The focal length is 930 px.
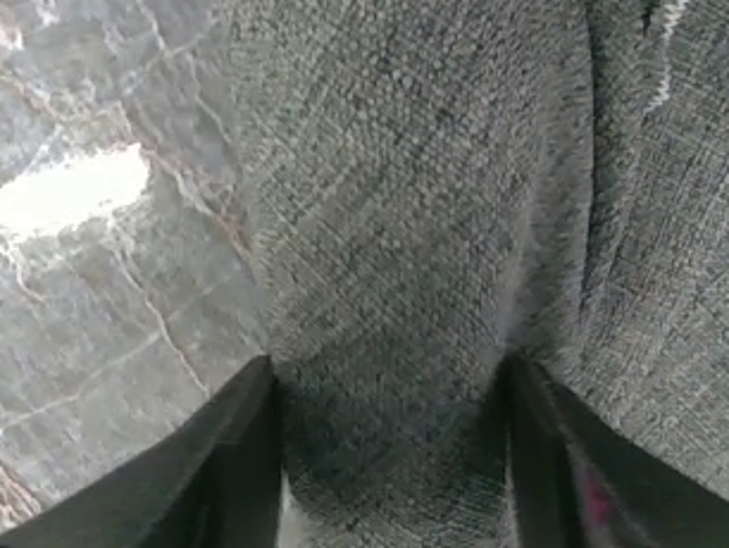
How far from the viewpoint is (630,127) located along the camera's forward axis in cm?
13.7

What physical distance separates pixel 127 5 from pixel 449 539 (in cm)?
9.0

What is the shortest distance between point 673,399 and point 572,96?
0.218 feet

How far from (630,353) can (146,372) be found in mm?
81

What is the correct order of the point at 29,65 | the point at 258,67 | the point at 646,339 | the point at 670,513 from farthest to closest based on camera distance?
the point at 646,339, the point at 29,65, the point at 258,67, the point at 670,513

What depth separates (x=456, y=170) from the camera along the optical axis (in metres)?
0.115

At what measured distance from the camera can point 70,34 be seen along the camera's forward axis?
0.437 ft

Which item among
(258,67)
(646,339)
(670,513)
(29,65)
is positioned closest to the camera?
(670,513)

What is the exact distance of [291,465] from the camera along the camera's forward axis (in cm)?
13.8

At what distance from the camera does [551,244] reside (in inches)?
5.33

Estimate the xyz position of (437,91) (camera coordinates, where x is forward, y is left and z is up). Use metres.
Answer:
(0.111, -0.009, 0.022)

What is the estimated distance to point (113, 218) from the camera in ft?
0.476

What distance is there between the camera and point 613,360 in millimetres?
156

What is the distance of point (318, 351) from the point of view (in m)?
0.128

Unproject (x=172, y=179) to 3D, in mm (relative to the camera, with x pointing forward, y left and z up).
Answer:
(143, 29, 14)

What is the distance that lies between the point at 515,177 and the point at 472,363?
0.027m

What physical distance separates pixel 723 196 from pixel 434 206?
0.055 metres

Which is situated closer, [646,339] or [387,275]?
[387,275]

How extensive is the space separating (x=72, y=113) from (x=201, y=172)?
0.020m

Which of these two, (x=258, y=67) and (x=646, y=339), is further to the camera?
(x=646, y=339)

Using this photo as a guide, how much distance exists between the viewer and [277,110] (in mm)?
115

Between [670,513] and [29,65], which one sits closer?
[670,513]

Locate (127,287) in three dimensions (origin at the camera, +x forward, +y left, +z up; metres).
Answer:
(0.150, 0.038, -0.002)
